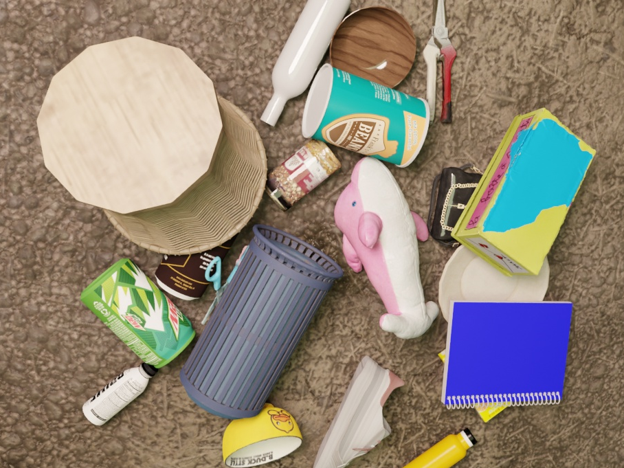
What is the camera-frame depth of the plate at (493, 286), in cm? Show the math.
Edges: (438, 287), (548, 263)
True size across the line of sight ≈ 17.8 cm
Size in the image = √((548 − 438)² + (287 − 263)²) = 113 px
Focal length ≈ 630 px
Distance = focal length × true size / size in the image = 630 × 17.8 / 113 = 99.2 cm
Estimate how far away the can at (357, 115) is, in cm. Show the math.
Edges: (307, 97), (426, 135)
True size across the line of sight ≈ 17.0 cm
Size in the image = √((426 − 307)² + (135 − 97)²) = 125 px
Distance = focal length × true size / size in the image = 630 × 17.0 / 125 = 85.7 cm
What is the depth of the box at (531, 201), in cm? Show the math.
Edges: (564, 126), (489, 263)
True size across the line of sight ≈ 22.9 cm
Size in the image = √((564 − 489)² + (263 − 126)²) = 156 px
Distance = focal length × true size / size in the image = 630 × 22.9 / 156 = 92.5 cm
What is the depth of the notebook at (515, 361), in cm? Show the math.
Edges: (446, 355), (567, 355)
True size across the line of sight ≈ 19.2 cm
Size in the image = 567 − 446 = 121 px
Distance = focal length × true size / size in the image = 630 × 19.2 / 121 = 100.0 cm
